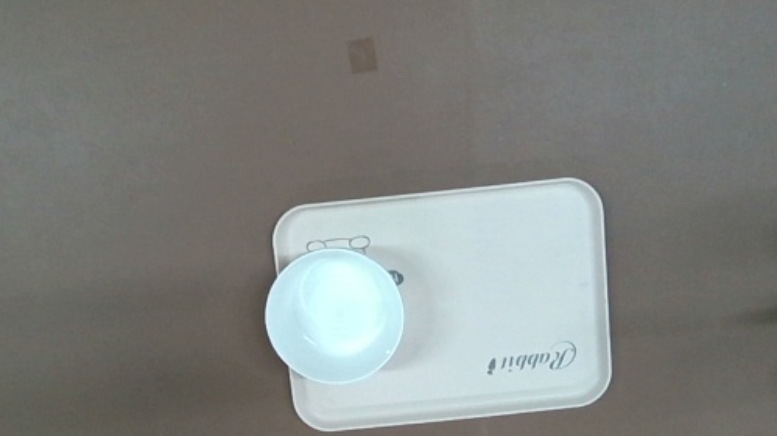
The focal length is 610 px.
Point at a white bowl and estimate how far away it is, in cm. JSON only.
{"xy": [335, 304], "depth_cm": 55.6}
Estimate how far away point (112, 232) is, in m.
0.567
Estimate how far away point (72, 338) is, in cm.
58.1
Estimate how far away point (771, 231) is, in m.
0.561
